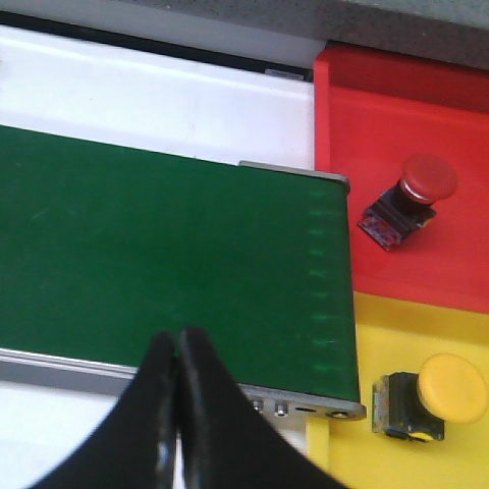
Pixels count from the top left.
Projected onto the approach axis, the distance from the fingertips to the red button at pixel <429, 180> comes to 24 centimetres.
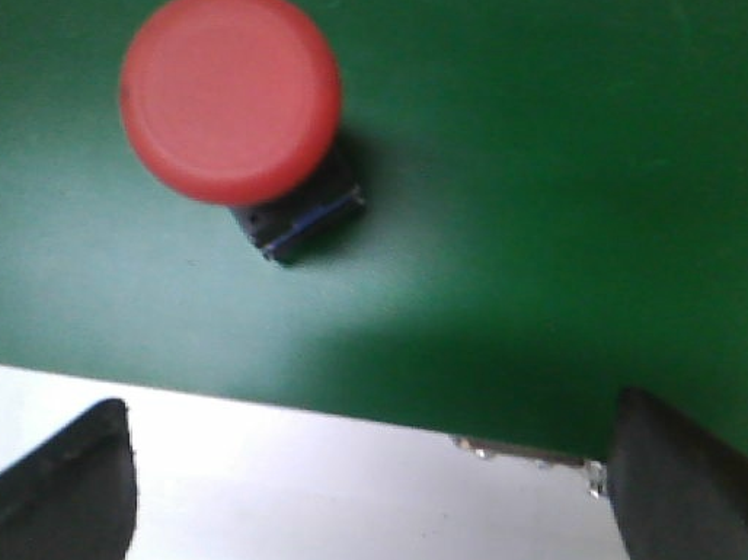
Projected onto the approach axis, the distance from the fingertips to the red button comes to 2 centimetres.
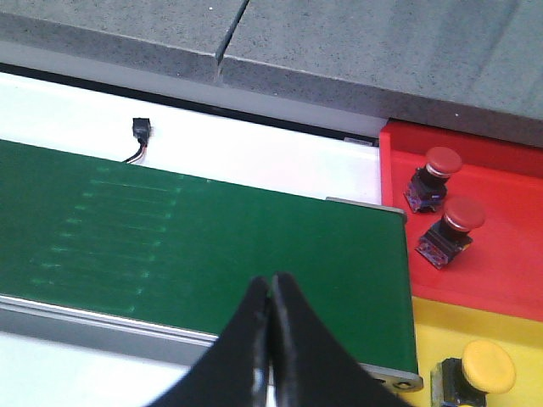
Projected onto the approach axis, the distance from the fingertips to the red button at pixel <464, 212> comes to 26 centimetres.
